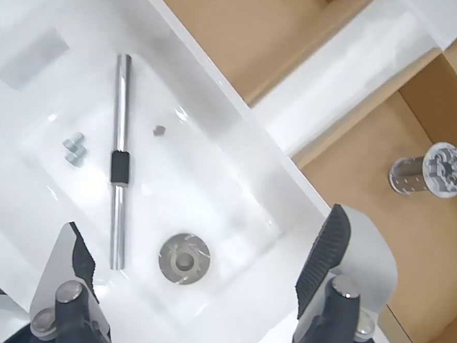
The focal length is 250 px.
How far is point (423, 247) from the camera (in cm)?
31.7
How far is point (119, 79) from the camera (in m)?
0.270
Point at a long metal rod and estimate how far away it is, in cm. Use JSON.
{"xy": [122, 108], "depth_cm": 26.9}
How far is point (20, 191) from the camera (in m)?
0.264
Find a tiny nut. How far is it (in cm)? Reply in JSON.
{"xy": [157, 131], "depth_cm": 27.9}
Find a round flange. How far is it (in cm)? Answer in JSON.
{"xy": [184, 260], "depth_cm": 27.3}
